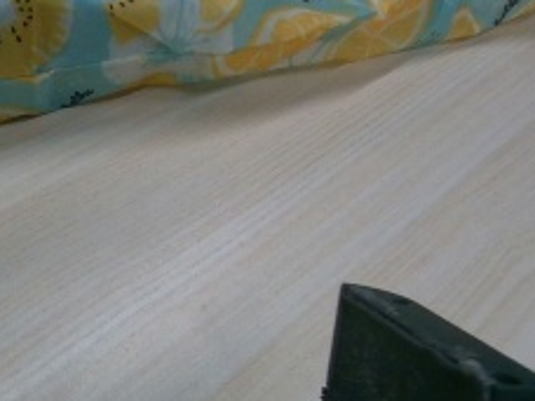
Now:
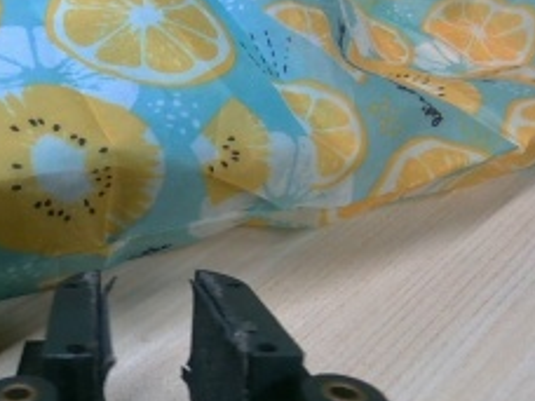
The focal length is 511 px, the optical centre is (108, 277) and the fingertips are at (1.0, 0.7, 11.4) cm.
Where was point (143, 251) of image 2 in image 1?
[70, 96]
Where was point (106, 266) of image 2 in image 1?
[39, 103]
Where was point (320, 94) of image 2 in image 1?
out of view
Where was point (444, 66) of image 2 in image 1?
out of view
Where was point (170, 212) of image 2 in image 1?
[83, 47]
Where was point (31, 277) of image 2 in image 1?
out of view
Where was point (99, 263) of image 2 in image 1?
[30, 95]
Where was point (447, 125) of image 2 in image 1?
[316, 1]
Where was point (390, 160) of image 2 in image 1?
[264, 17]
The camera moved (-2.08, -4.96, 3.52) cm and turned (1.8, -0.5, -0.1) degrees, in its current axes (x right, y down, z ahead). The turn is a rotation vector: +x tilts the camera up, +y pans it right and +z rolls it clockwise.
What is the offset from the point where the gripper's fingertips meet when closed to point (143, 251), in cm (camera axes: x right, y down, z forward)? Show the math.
Match in image 1: (70, 96)
Lens distortion: small
With the camera's turn undone = (70, 96) rotated by (-1.8, 0.5, 0.1) degrees = (75, 114)
Shift in y = 114 - 251 = -137 px
Pixels from centre = 114 - 277 = -163 px
Depth = (focal length * move down - pixels from centre * move ahead) / shift = (511 * (-4.96) - (-163) * 3.52) / (-137) = (-2534.56 - (-573.76)) / (-137) = -1960.8 / (-137) = 14.3 cm
Right of the camera = (x - centre x) * depth / focal length = (143 - 108) * 14.3 / 511 = 1.0 cm
Down from the camera = (y - centre y) * depth / focal length = (251 - 277) * 14.3 / 511 = -0.7 cm
Offset = (right, down, depth) - fingertips = (1.0, -0.7, 14.3) - (1.0, 0.7, 11.4) = (0.0, -1.4, 2.9) cm
Between the fingers? no
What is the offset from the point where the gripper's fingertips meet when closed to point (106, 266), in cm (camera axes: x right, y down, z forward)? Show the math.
Match in image 1: (39, 103)
Lens distortion: small
With the camera's turn undone = (39, 103) rotated by (-1.8, 0.5, 0.1) degrees = (44, 121)
Shift in y = 121 - 266 = -145 px
Pixels from centre = 121 - 277 = -156 px
Depth = (focal length * move down - pixels from centre * move ahead) / shift = (511 * (-4.96) - (-156) * 3.52) / (-145) = (-2534.56 - (-549.12)) / (-145) = -1985.44 / (-145) = 13.7 cm
Right of the camera = (x - centre x) * depth / focal length = (106 - 108) * 13.7 / 511 = -0.1 cm
Down from the camera = (y - centre y) * depth / focal length = (266 - 277) * 13.7 / 511 = -0.3 cm
Offset = (right, down, depth) - fingertips = (-0.1, -0.3, 13.7) - (1.0, 0.7, 11.4) = (-1.1, -1.0, 2.3) cm
Between the fingers? no
